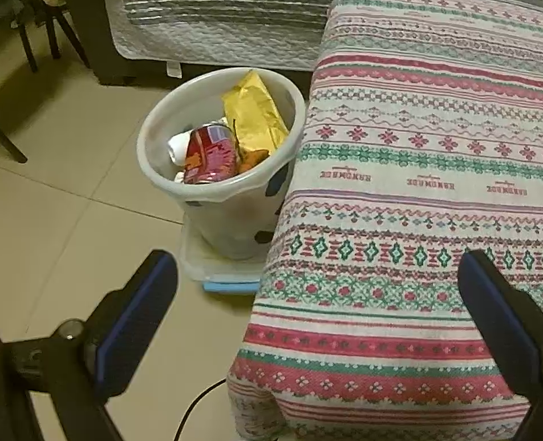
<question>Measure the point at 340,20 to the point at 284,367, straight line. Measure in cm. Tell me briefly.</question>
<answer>Best guess: 42.7 cm.</answer>
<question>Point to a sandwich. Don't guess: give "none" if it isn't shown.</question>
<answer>none</answer>
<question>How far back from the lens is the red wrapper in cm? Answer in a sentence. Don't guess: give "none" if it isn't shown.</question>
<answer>The red wrapper sits about 35.9 cm away.</answer>
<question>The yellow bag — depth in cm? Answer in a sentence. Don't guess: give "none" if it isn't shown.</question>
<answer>I'd say 38.7 cm.</answer>
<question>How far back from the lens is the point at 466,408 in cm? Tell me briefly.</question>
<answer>Estimated at 17.2 cm.</answer>
